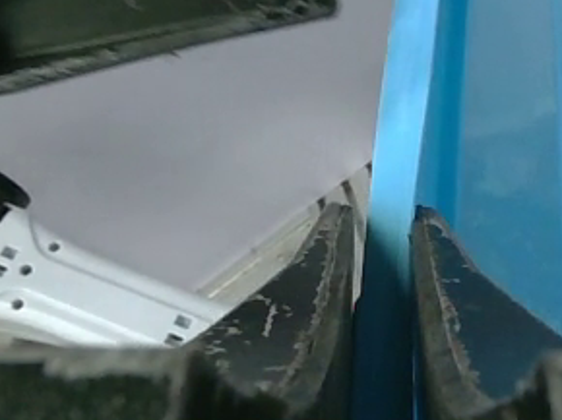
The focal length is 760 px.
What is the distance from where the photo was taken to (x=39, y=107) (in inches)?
25.35

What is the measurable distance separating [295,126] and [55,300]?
315mm

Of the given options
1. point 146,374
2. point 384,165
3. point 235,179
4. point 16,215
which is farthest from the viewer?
point 235,179

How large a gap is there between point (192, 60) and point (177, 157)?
0.098 meters

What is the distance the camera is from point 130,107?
0.653 metres

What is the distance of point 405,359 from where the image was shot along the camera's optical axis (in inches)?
4.83

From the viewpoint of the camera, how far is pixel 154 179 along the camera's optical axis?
70.1cm

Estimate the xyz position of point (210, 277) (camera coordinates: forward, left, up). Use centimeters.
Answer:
(78.4, 6.8, -6.6)

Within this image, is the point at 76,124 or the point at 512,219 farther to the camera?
the point at 76,124

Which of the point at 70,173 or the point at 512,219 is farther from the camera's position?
the point at 70,173

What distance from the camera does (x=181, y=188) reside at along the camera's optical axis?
711 mm

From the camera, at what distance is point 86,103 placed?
64.5cm

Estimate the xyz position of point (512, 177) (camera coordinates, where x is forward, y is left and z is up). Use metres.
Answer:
(0.186, -0.058, 0.008)

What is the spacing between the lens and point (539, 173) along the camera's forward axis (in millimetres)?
194

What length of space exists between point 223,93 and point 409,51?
505 millimetres

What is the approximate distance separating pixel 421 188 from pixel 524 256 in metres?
0.049

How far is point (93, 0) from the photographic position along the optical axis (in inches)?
6.04

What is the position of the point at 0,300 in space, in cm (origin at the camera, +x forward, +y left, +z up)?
(42.2, 14.2, -4.6)

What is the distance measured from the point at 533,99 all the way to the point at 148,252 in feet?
1.927

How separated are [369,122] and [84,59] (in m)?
0.546

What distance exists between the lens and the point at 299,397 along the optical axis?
0.063 meters

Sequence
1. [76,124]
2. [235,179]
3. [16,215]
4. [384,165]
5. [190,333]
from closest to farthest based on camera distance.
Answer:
[384,165] < [190,333] < [16,215] < [76,124] < [235,179]

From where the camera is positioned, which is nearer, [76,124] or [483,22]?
[483,22]
